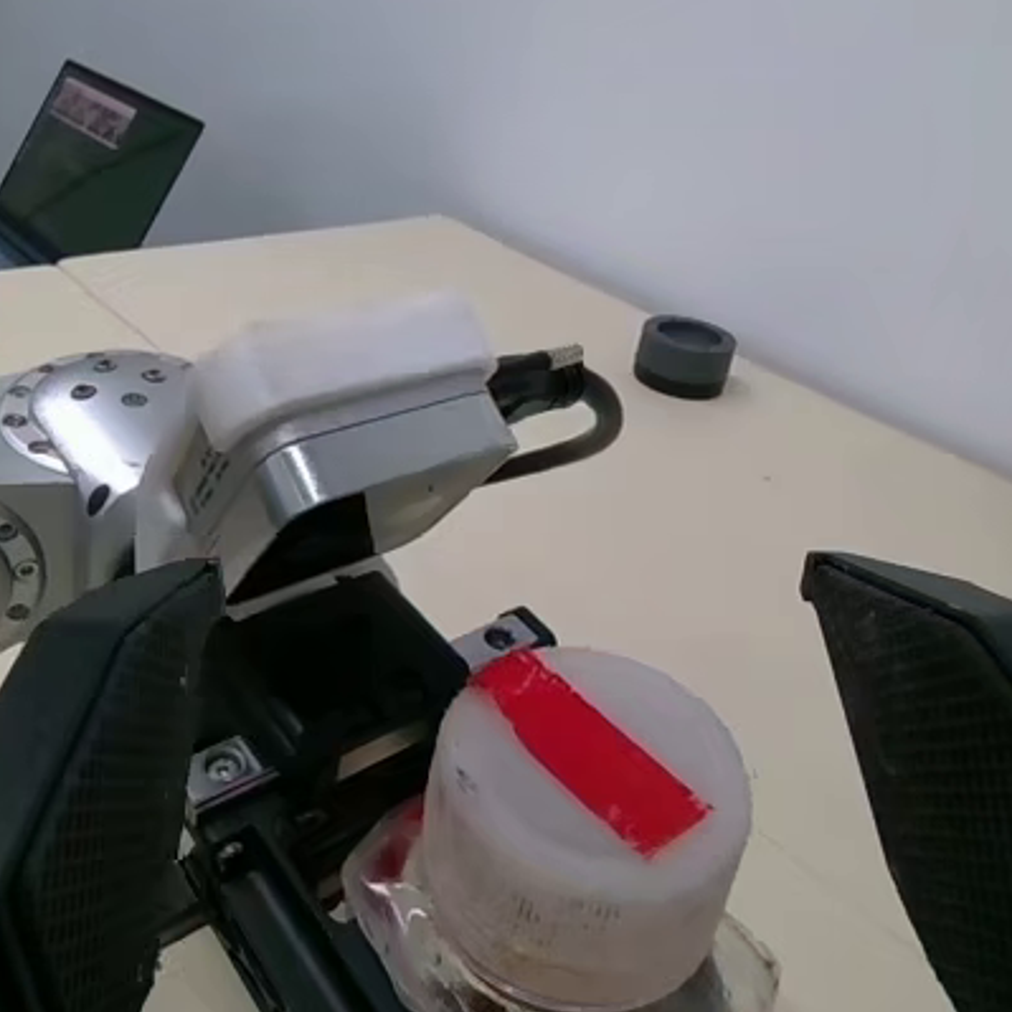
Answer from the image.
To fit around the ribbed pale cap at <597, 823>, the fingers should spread 4 cm.
